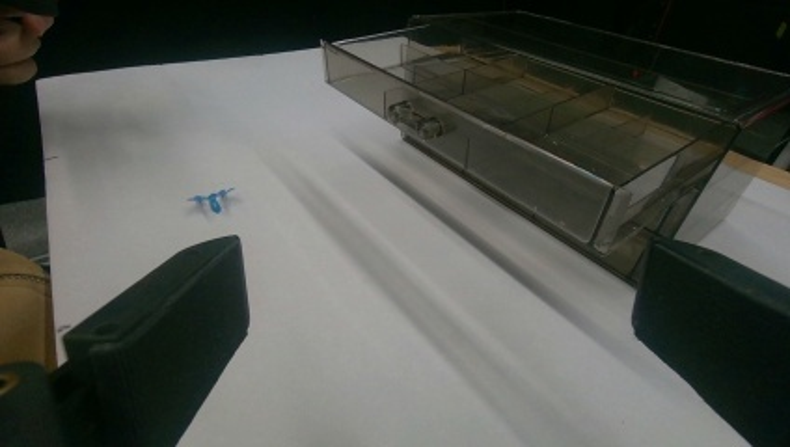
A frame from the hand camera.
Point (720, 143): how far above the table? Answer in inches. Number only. 3.7
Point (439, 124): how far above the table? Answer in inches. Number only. 3.4
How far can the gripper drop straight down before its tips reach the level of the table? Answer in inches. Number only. 3.9
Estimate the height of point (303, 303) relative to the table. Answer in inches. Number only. 0.0
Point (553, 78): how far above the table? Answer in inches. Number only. 3.7
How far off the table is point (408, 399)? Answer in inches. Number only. 0.0
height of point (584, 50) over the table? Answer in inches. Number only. 3.6
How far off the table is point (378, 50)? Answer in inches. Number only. 3.4
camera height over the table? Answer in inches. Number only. 6.7
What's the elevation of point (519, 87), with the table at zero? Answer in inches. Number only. 3.3
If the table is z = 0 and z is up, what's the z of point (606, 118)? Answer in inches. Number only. 3.3
